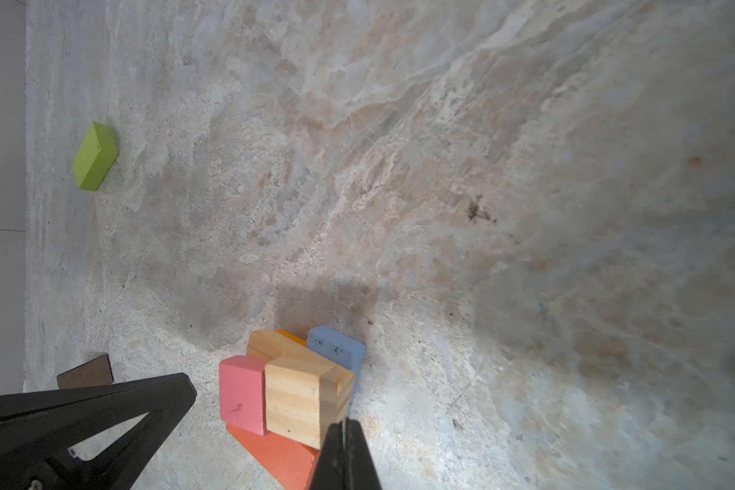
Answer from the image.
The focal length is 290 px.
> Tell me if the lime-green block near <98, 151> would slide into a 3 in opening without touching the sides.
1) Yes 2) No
1)
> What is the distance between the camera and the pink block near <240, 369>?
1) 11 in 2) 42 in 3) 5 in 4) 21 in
3)
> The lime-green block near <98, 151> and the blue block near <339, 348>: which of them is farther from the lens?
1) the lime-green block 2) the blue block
1)
